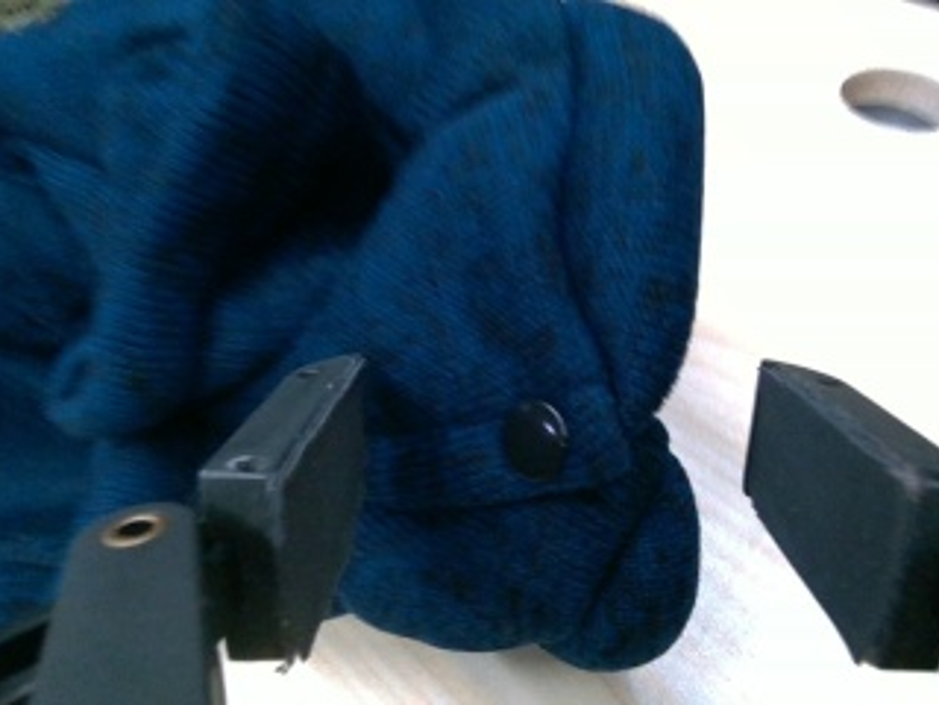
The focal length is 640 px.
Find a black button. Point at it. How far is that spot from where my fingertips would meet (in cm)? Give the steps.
Where the fingertips would meet: at (545, 389), depth ≈ 11.2 cm
Black button: at (535, 436), depth ≈ 11.7 cm
Forward = object depth - fingertip depth = 11.7 - 11.2 = 0.5 cm
Right of the fingertips ≈ -0.1 cm
Down from the fingertips ≈ 0.9 cm
Straight-line distance = √(forward² + right² + down²) = √(0.5² + (-0.1)² + 0.9²) = 1.0 cm
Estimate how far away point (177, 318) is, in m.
0.12
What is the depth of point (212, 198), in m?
0.11
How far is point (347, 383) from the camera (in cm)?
8.9
